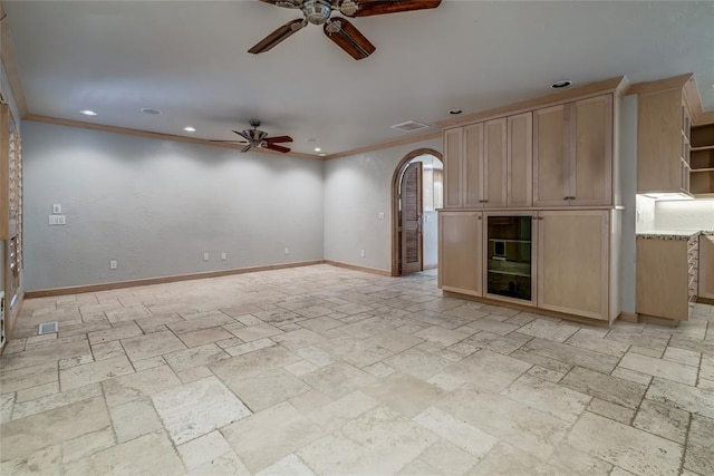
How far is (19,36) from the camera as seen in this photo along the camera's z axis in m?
2.58

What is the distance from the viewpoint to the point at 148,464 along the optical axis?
5.09 feet

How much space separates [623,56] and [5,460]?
185 inches

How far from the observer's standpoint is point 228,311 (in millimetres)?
4070

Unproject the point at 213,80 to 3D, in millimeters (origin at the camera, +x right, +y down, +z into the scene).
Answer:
(-1413, -1550, 3393)

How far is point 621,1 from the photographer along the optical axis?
84.4 inches

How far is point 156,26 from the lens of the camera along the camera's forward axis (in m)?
2.45

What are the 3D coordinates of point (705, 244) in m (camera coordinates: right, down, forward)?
(4.33, 0.08, 4.27)

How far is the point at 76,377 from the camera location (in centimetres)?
241

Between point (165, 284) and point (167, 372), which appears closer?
point (167, 372)

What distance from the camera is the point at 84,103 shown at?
409cm

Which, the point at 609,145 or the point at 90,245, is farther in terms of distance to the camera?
the point at 90,245

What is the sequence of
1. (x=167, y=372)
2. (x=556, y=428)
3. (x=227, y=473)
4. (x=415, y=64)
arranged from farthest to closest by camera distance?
(x=415, y=64) → (x=167, y=372) → (x=556, y=428) → (x=227, y=473)

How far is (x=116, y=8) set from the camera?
2256 mm

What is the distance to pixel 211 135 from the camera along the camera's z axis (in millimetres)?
5699

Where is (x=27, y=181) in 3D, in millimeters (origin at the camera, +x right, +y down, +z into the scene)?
(-4456, -769, 4652)

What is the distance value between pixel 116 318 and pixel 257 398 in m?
2.66

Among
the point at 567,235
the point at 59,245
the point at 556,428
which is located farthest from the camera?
the point at 59,245

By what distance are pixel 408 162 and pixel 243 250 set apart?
359 centimetres

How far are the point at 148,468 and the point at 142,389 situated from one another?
0.85 metres

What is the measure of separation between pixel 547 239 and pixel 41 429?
434cm

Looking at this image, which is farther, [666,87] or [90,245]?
[90,245]

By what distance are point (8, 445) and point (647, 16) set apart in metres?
4.43
